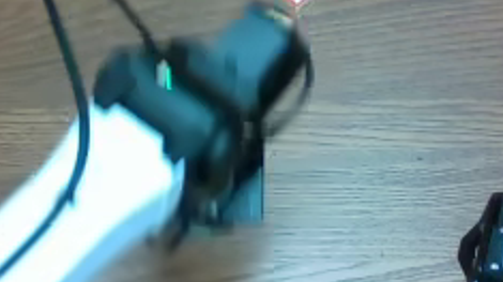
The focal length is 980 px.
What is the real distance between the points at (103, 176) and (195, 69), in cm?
12.6
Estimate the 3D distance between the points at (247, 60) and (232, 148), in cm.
7.3
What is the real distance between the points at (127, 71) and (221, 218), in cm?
19.5
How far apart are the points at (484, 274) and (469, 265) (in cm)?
5.1
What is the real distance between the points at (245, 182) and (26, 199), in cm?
24.9
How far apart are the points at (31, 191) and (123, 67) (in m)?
0.092
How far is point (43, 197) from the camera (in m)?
0.483
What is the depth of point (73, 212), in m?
0.479
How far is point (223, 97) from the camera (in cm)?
54.1
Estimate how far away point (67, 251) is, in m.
0.470
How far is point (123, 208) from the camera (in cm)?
48.9
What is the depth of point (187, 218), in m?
0.697
